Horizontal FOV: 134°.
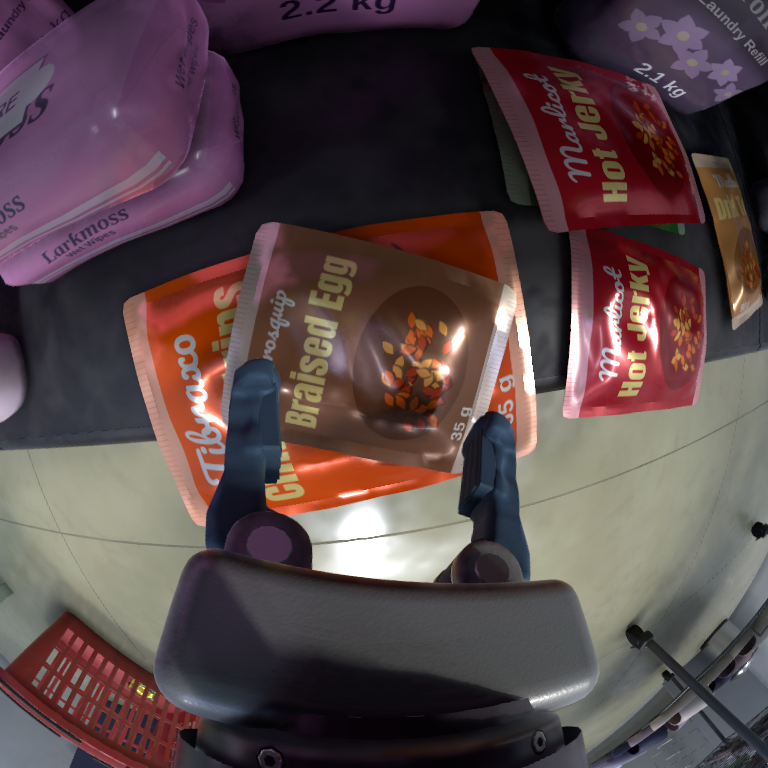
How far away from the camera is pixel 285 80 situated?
14.1 centimetres

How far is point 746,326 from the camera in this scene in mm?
225

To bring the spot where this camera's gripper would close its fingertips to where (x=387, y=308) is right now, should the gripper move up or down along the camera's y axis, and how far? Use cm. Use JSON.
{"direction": "up", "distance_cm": 4.2}

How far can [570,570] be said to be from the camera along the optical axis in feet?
1.229

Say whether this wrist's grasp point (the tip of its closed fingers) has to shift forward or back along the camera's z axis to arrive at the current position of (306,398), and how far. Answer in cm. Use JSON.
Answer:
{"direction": "forward", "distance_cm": 2.0}

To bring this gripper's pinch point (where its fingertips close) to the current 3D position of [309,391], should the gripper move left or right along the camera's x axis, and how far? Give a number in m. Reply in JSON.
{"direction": "left", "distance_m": 0.030}

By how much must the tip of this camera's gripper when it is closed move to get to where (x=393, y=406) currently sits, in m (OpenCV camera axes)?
(0.006, 0.001, 0.025)

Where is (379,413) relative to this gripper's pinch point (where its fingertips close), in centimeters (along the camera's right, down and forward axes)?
(0.0, 0.4, 2.5)

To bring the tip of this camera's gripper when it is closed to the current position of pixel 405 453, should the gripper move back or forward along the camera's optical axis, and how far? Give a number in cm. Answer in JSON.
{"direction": "forward", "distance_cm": 3.8}

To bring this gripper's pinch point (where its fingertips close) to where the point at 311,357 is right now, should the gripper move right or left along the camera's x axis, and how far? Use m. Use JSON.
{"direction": "left", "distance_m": 0.029}

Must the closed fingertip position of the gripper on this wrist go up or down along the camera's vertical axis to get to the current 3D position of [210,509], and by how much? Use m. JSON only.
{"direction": "down", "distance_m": 0.018}

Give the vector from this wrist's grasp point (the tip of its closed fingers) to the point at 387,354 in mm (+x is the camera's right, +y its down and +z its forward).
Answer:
(4, -22, 20)

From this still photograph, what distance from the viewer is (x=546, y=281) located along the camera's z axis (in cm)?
18.6

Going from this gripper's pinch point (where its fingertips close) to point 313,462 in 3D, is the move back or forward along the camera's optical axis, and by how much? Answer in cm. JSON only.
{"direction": "forward", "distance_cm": 4.4}

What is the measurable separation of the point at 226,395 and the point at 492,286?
13.9 centimetres

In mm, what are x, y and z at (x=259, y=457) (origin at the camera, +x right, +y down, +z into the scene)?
(-32, 19, 79)

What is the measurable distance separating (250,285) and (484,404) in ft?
0.416

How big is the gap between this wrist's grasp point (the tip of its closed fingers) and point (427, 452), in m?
0.052

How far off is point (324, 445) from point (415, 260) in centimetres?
9.7

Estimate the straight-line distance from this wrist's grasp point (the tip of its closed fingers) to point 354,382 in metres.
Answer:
0.025
